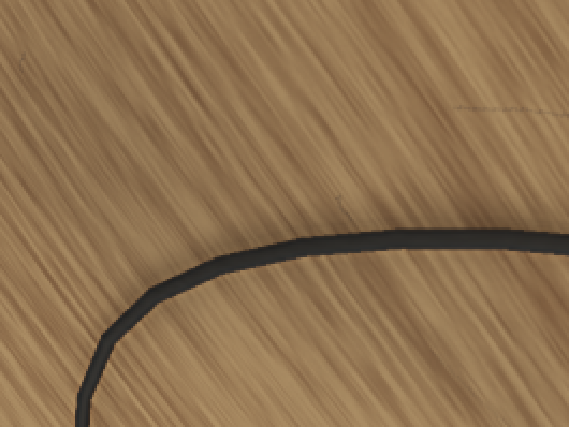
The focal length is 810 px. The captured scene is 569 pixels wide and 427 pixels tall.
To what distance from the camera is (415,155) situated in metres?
0.140

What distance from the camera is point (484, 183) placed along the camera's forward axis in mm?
136

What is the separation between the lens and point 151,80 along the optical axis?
157 millimetres

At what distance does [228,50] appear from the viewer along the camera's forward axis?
14.8 centimetres

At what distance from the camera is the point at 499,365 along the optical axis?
0.483 feet

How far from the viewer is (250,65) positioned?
14.7 cm
